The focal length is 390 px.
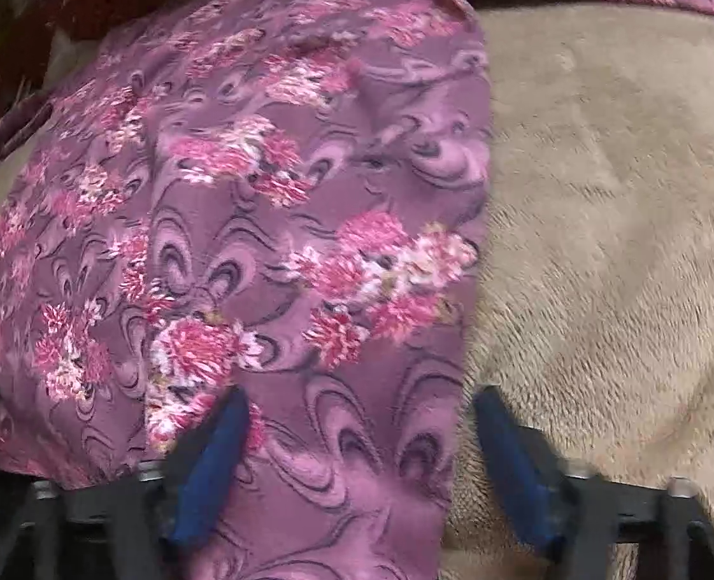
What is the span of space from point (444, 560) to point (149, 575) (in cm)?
9.5

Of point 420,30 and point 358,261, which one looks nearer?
point 358,261

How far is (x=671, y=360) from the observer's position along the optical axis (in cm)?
9.5

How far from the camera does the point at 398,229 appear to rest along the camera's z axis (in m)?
0.135

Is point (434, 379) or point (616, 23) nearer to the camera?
point (434, 379)

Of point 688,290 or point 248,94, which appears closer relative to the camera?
point 688,290

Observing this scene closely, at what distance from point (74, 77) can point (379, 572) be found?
64.1cm

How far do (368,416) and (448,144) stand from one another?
0.103 m

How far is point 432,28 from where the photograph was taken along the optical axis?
17.9cm

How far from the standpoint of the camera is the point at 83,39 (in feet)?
1.717

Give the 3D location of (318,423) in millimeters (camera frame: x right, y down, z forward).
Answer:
(-11, 40, 112)

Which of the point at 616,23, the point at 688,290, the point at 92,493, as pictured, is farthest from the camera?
the point at 616,23

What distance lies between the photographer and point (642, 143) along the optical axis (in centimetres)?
12.4

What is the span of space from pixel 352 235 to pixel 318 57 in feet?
0.417

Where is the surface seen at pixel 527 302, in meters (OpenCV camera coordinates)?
(0.055, 0.004, 0.118)

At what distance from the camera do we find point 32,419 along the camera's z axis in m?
0.170

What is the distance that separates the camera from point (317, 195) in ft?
0.500

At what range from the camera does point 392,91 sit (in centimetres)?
16.4

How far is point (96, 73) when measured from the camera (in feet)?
1.074

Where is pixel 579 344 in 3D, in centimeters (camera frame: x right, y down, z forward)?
(6.9, 1.7, 10.8)

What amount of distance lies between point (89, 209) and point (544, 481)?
263 millimetres

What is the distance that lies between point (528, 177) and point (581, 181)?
21mm

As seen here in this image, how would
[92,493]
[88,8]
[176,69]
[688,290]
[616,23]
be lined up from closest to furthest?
[92,493] < [688,290] < [616,23] < [176,69] < [88,8]
